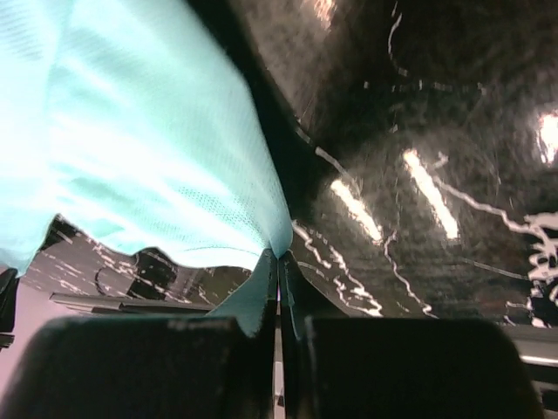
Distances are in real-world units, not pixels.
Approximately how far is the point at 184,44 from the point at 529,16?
8.0 centimetres

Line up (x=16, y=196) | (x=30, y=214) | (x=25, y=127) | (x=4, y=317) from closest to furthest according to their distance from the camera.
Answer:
(x=25, y=127) < (x=16, y=196) < (x=30, y=214) < (x=4, y=317)

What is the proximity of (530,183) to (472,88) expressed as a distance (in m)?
0.038

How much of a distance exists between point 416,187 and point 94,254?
0.298 m

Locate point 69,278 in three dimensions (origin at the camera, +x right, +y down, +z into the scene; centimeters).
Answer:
(-28.9, 8.8, 45.8)

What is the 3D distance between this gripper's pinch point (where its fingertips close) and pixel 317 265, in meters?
0.043

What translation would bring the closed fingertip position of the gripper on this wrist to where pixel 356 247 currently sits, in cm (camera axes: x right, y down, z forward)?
(3.6, -0.4, 0.8)

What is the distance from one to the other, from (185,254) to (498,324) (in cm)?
17.3

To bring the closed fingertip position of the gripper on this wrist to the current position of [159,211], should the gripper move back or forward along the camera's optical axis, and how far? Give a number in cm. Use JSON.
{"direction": "forward", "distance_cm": 2.6}

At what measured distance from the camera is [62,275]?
0.456 metres

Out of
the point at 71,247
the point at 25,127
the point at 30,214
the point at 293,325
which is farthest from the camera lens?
the point at 71,247

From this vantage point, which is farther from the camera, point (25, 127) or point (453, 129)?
point (25, 127)

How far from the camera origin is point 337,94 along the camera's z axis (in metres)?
0.094

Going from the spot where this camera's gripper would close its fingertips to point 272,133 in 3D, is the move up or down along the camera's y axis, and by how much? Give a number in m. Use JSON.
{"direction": "up", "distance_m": 0.046}

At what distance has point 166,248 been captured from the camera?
0.657ft

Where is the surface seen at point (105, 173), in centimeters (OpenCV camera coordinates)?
(-8.4, -1.9, 16.1)

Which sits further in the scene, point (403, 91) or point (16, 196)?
point (16, 196)

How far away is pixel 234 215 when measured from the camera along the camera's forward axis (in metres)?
0.147

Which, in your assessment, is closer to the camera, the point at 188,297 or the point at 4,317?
the point at 188,297

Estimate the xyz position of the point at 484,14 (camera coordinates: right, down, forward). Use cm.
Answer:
(4.1, -4.0, 6.8)

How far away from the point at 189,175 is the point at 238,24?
67 millimetres

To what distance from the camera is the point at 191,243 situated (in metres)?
0.188

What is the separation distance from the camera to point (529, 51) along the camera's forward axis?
0.071 meters

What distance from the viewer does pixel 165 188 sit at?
15.4 cm

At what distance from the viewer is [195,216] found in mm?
163

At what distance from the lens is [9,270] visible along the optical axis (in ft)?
1.445

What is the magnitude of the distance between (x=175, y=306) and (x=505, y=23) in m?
0.386
